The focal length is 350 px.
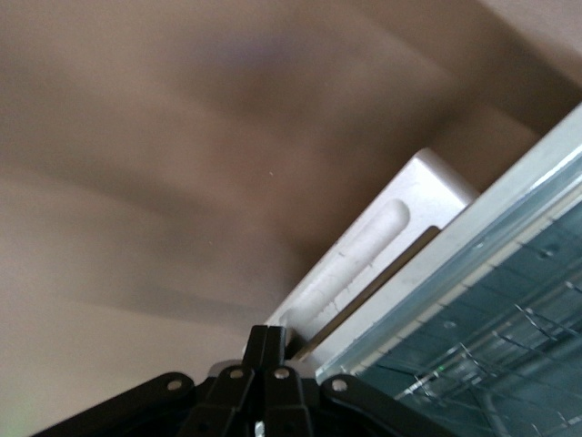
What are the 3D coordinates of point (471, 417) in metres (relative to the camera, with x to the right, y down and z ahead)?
(0.138, 0.155, 0.271)

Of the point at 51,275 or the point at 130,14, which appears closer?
the point at 130,14

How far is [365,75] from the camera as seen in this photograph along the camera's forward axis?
195mm

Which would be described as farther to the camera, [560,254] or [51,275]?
[51,275]

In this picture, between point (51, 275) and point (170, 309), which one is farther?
point (170, 309)

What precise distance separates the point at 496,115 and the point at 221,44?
6.83 inches

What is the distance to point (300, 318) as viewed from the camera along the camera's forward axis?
195mm

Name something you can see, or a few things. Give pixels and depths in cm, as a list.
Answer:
- silver bar handle [364,264]: 17.1 cm

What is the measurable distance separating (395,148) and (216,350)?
9.91 inches

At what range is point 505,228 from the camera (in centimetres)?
13.3

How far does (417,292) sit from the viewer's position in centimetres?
14.7

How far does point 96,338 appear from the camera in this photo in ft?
1.00

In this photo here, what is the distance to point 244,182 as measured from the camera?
0.746 feet

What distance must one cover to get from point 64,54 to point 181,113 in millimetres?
59

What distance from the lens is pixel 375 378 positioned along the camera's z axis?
214 mm

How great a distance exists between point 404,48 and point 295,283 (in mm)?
190

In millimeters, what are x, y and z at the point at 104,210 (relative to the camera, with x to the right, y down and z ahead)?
(-124, -5, 226)

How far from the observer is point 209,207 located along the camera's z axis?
235 millimetres
